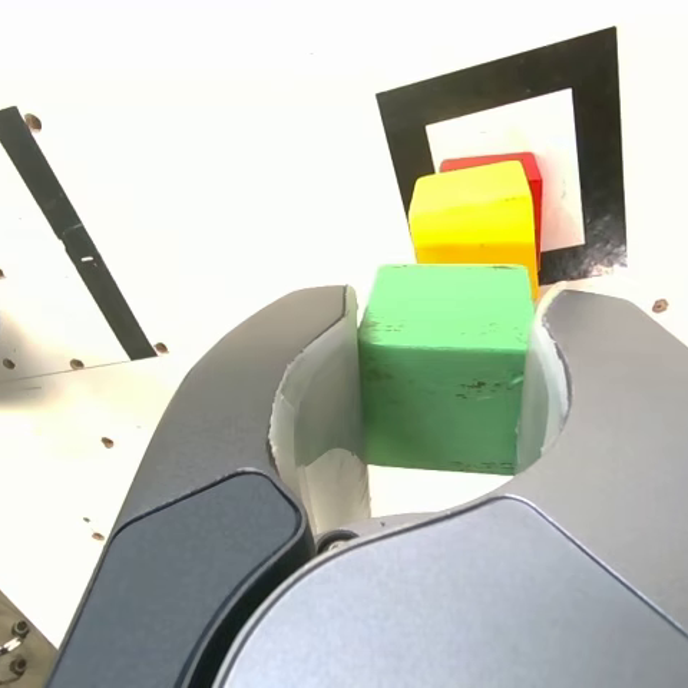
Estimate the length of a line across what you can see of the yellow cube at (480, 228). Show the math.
Real span ~ 4.0 cm
Opposite edges: (409, 234), (535, 224)
Span in the image = sqrt((535 - 409)**2 + (234 - 224)**2) = 126 px
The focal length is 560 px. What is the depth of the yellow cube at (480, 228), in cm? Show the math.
Distance from the camera = focal length * real span / span in the image = 560 * 4.0 / 126 = 17.8 cm
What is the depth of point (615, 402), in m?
0.073
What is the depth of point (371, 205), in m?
0.269
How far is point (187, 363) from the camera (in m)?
0.343
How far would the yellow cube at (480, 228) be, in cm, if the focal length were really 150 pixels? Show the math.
Distance from the camera = focal length * real span / span in the image = 150 * 4.0 / 126 = 4.8 cm
